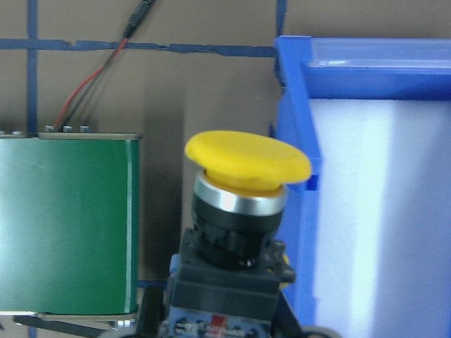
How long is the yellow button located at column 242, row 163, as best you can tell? 4.4 cm
